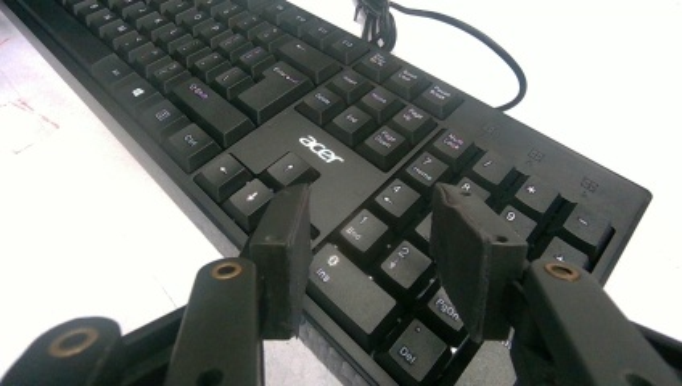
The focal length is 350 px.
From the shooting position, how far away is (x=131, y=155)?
173mm

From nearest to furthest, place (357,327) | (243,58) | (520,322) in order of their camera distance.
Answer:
(520,322) < (357,327) < (243,58)

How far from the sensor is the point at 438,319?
0.109 m

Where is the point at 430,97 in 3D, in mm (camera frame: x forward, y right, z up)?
(164, 42, 45)

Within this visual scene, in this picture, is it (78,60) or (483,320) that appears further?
(78,60)

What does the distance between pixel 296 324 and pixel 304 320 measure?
0.135 ft

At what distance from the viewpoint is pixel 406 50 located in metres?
0.226

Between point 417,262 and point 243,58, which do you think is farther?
point 243,58

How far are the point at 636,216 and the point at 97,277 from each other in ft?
0.679

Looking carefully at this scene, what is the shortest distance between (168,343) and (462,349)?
8.3cm

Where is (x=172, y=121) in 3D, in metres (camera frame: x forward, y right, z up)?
(0.160, -0.077, 0.033)

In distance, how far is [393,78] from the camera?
0.566 ft

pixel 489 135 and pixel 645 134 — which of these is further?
pixel 645 134

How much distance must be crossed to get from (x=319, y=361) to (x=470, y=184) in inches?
3.39

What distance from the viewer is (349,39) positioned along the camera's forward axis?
19.2 centimetres

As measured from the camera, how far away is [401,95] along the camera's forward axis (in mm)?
169

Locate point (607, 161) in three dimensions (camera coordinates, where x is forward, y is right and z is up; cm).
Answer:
(17.2, 13.2, 1.5)

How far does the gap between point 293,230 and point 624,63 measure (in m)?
0.257

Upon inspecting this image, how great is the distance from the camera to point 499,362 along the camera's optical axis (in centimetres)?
10.1

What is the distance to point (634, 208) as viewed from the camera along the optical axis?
132mm

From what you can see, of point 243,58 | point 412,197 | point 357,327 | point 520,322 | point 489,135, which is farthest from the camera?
point 243,58

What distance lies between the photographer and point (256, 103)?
164mm

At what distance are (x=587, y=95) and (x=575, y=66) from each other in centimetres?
2.9
